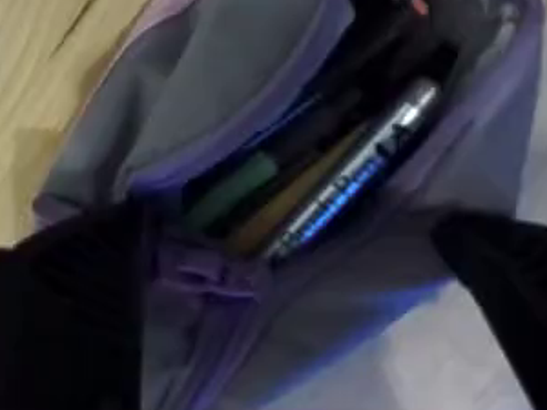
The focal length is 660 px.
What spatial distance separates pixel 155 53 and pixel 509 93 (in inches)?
4.09

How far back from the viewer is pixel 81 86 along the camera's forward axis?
228 millimetres

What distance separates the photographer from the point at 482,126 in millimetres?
206

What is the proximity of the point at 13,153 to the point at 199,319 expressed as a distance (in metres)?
0.094

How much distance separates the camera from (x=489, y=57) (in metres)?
0.203

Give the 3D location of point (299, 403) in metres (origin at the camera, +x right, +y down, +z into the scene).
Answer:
(0.010, 0.082, 0.283)

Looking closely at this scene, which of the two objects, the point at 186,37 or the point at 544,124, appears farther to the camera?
the point at 544,124

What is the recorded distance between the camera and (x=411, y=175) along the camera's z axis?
20.6 cm

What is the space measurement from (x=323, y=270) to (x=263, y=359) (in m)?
0.032

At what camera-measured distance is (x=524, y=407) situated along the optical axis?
0.305 m

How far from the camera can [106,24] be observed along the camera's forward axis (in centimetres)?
22.4

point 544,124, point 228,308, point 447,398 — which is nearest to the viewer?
point 228,308

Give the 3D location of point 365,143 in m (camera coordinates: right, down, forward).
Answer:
(0.026, -0.018, 0.205)

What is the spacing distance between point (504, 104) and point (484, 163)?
1.7 centimetres

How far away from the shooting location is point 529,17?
202mm

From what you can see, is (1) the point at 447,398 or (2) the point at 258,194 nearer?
(2) the point at 258,194

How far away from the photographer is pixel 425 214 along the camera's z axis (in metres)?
0.207

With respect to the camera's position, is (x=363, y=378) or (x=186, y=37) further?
(x=363, y=378)

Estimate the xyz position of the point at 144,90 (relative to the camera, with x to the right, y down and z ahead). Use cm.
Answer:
(-4.1, -3.6, 20.6)

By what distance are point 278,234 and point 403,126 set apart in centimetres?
4.8

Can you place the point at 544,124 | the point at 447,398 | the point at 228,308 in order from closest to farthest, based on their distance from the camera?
the point at 228,308 → the point at 544,124 → the point at 447,398

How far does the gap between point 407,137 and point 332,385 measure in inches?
4.81

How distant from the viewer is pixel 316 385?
28.2cm
